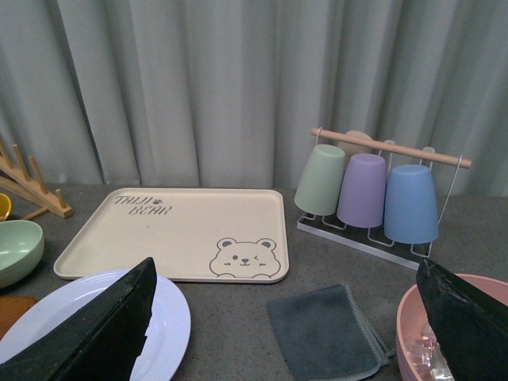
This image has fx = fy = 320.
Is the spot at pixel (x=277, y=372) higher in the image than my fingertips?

No

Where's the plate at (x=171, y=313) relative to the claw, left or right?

Left

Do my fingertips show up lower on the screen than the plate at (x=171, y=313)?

No

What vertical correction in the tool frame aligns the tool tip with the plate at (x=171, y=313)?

Down: 10.6 inches

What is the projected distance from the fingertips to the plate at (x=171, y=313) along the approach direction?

7.9 inches

